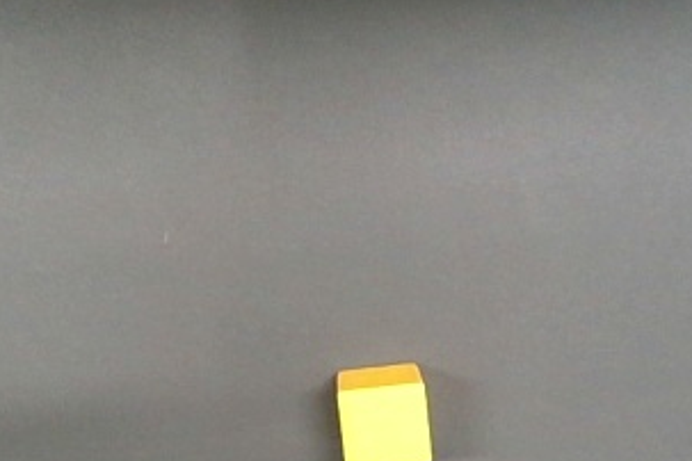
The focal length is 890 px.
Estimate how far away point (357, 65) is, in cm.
52.6
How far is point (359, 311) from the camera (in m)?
0.55
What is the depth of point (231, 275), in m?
0.55
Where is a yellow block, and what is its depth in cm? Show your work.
Position in the image: (380, 400)
Opposite edges: (342, 422), (428, 412)
Apparent span = sqrt((428 - 342)^2 + (422 - 412)^2) = 87 px
Real span: about 5.0 cm
Distance from the camera = focal length * real span / apparent span = 890 * 5.0 / 87 = 51.1 cm
